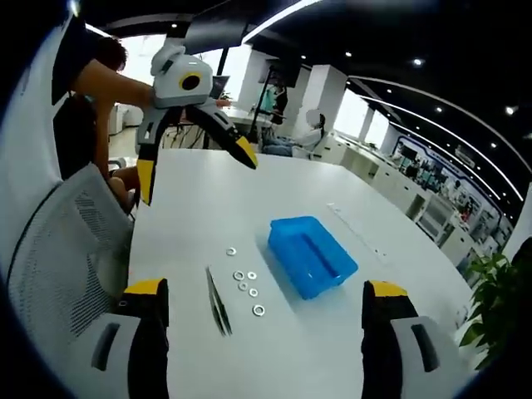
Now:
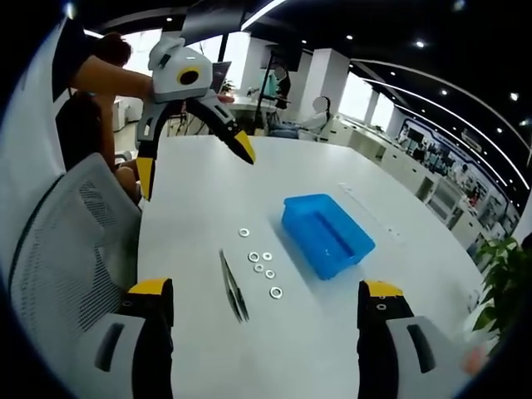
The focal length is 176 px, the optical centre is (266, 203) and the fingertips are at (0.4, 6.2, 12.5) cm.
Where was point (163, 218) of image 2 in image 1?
[155, 232]
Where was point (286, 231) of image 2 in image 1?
[272, 251]
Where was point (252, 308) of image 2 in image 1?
[235, 324]
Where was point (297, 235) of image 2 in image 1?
[282, 256]
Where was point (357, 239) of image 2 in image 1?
[341, 261]
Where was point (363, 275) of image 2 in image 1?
[345, 295]
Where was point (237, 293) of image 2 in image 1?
[221, 309]
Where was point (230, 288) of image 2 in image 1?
[215, 304]
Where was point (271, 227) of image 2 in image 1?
[257, 247]
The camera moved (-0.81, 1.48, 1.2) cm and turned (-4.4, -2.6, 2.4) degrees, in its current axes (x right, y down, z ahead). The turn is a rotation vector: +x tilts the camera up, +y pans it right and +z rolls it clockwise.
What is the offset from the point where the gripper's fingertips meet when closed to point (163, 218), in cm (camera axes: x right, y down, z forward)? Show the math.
In image 1: (155, 232)
Lens distortion: too large to triangulate
Depth by eye ≈ 29.7 cm
Right of the camera ≈ -20.0 cm
Down from the camera ≈ 2.9 cm
Offset = (right, down, depth) - fingertips = (-20.0, 2.9, 29.7) - (0.4, 6.2, 12.5) = (-20.4, -3.3, 17.2) cm
Would the fingertips close on that exact spot? no
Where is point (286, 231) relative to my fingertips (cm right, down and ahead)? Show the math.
In image 1: (272, 251)
Lens distortion: small
With the camera's turn undone = (272, 251) rotated by (4.4, 2.6, -2.4) degrees = (282, 236)
Parallax in y = 236 - 231 = 5 px, too small to triangulate
Depth by eye ≈ 34.2 cm
Right of the camera ≈ 3.8 cm
Down from the camera ≈ 5.6 cm
Offset = (right, down, depth) - fingertips = (3.8, 5.6, 34.2) - (0.4, 6.2, 12.5) = (3.4, -0.6, 21.7) cm
Would the fingertips close on that exact spot? no
